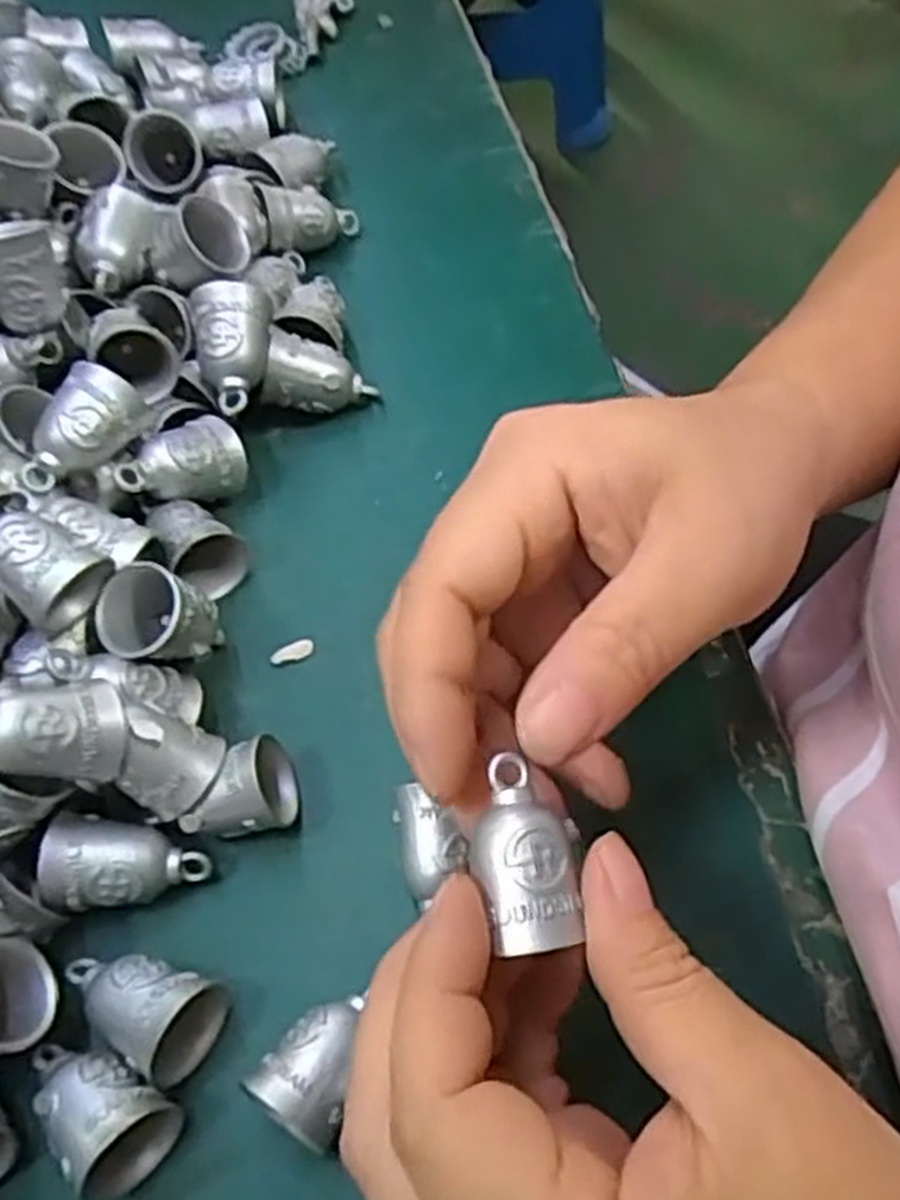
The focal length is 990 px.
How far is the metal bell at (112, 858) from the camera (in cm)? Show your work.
Edge pixels: (35, 862), (213, 872)
Physical size ≈ 4.5 cm
Size in pixels = √((213 − 35)² + (872 − 862)²) = 178 px
Depth = focal length × physical size ÷ size in pixels = 990 × 4.5 ÷ 178 = 25.0 cm
